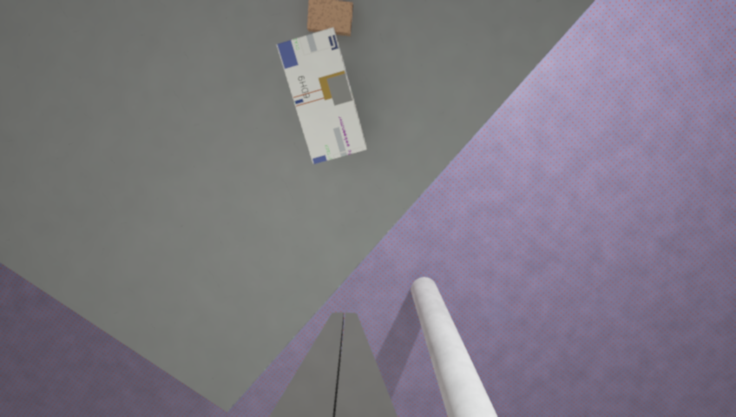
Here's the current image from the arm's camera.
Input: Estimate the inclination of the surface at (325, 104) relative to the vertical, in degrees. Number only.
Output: 90
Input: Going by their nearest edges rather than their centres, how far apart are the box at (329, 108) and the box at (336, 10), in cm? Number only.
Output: 3.0
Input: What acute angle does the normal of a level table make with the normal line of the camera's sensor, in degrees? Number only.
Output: 13
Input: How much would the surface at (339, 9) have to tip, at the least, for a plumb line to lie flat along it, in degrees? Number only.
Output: 90
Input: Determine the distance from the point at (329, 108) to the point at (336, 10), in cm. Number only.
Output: 18.4
